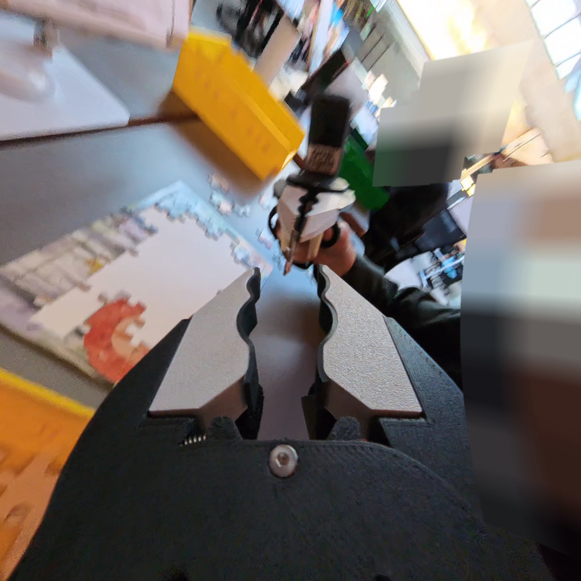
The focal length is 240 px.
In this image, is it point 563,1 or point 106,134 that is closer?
point 106,134

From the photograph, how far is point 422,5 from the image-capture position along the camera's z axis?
4487 millimetres

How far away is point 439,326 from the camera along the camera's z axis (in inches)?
17.45

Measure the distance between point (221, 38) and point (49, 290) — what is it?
27.28 inches

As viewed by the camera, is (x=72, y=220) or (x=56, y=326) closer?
(x=56, y=326)

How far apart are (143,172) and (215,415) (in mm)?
421

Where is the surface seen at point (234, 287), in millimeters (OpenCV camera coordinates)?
(-26, -1, 113)

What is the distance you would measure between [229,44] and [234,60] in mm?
32

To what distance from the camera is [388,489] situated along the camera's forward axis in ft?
0.151

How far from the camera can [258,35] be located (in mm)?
3830

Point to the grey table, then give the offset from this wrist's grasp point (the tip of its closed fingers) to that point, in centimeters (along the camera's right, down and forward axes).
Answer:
(78,169), offset (-25.9, -13.4, 14.7)

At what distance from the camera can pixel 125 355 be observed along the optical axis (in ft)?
0.794

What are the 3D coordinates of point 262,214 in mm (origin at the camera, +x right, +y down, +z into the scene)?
(-61, -169, 540)

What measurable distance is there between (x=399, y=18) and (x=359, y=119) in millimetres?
5323

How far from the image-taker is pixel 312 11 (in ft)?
13.453

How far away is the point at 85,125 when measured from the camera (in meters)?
0.332

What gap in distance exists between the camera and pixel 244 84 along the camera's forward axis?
647 millimetres

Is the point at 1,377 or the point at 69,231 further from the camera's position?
the point at 69,231
